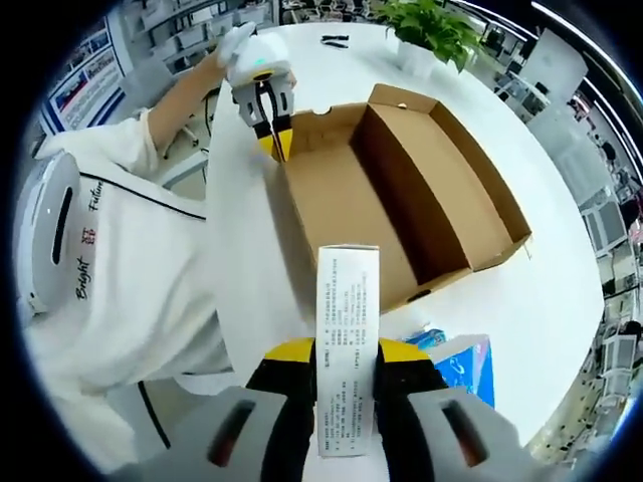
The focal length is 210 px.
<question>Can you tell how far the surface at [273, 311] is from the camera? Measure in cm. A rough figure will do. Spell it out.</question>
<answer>Twenty-five centimetres.</answer>
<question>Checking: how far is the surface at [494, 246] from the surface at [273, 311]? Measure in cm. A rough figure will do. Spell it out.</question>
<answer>Thirty-one centimetres.</answer>
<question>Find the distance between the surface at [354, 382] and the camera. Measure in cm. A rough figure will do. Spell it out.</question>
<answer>Eight centimetres.</answer>
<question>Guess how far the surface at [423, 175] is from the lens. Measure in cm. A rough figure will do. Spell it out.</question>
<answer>Twenty-three centimetres.</answer>
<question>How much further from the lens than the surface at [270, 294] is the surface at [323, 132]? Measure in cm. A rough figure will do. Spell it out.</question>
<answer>Five centimetres.</answer>
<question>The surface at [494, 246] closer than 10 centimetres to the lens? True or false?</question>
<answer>False.</answer>
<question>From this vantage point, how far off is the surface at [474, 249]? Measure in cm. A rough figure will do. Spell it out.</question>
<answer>Twenty-two centimetres.</answer>
